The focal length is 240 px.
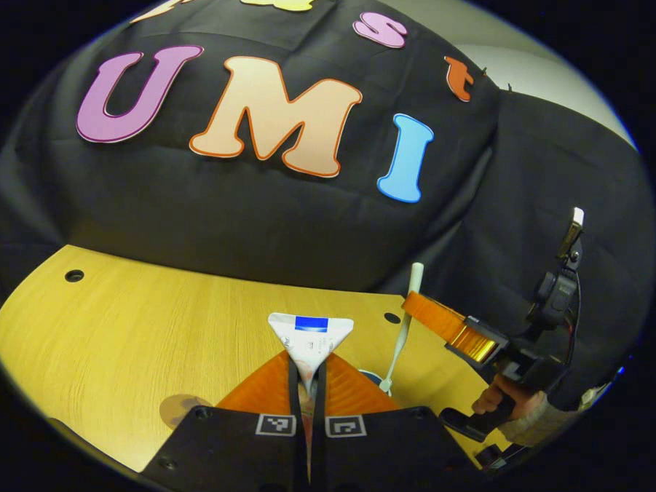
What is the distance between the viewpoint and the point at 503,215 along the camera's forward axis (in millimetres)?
673

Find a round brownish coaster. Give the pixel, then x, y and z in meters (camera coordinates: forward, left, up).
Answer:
(178,407), at (0.186, 0.195, -0.242)

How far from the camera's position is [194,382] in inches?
9.55

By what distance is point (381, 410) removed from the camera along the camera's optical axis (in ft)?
0.23

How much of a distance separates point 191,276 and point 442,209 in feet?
2.65

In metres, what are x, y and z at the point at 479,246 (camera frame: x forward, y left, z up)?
(0.759, -0.580, 0.006)

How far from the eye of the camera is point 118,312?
282mm

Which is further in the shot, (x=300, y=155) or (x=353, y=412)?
(x=300, y=155)

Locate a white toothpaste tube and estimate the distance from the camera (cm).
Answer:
[311, 335], 12.8 cm

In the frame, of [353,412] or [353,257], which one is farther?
[353,257]

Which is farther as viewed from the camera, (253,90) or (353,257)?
(353,257)

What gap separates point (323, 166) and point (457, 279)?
715mm

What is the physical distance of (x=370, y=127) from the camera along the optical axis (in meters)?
0.52

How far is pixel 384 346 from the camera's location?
0.49 metres

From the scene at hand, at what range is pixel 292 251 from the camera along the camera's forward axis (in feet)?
1.94

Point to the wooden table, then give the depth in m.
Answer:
(152,330), 0.295 m

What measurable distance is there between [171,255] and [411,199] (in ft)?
2.22

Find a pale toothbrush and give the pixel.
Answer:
[401,340]

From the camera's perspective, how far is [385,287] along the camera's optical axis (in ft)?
2.60

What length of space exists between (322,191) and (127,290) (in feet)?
1.70

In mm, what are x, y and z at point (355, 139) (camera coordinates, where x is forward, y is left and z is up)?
(524, -72, 302)
